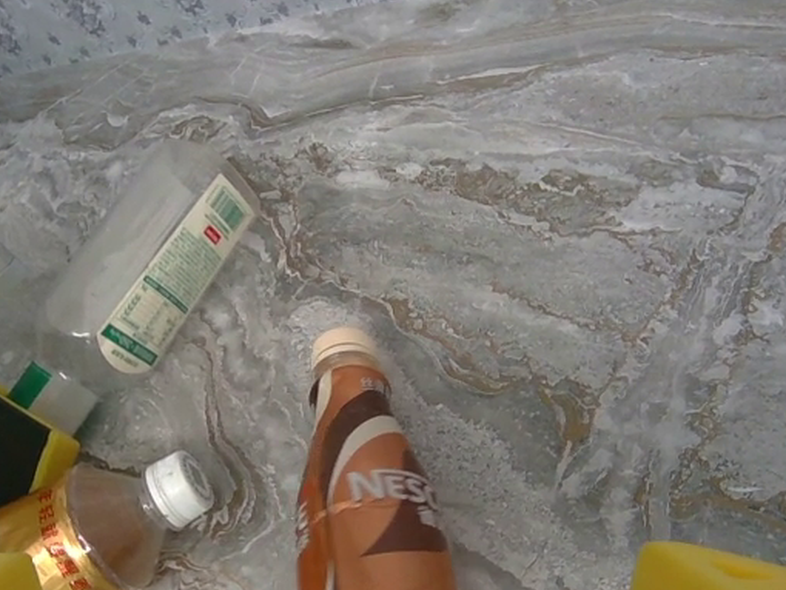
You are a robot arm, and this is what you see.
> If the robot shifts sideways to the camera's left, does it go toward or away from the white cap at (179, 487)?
Toward
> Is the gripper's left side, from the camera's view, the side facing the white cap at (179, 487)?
Yes
